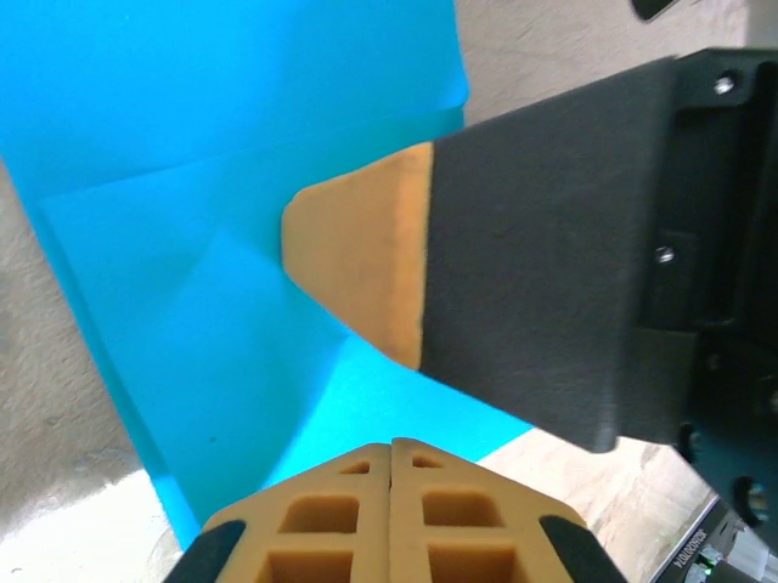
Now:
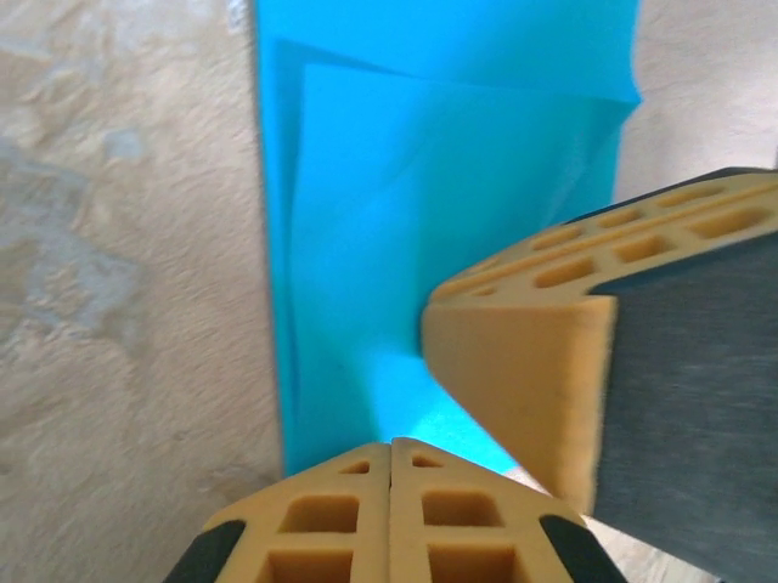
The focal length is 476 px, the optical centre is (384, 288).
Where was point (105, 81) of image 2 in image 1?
out of view
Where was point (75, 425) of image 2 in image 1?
out of view
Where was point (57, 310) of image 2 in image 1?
out of view
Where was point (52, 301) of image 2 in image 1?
out of view
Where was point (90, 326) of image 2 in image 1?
out of view
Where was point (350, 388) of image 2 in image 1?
[224, 376]
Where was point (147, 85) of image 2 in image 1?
out of view
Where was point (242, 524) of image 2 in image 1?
on the gripper
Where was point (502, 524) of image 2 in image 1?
on the gripper
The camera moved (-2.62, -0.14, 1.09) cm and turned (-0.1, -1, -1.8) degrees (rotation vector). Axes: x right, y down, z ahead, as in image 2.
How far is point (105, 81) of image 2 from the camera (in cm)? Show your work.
Match in image 1: out of view, so can't triangulate
Depth by eye ≈ 5.6 cm
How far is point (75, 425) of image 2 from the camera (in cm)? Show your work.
Match in image 1: out of view, so can't triangulate
Depth by eye ≈ 6.3 cm
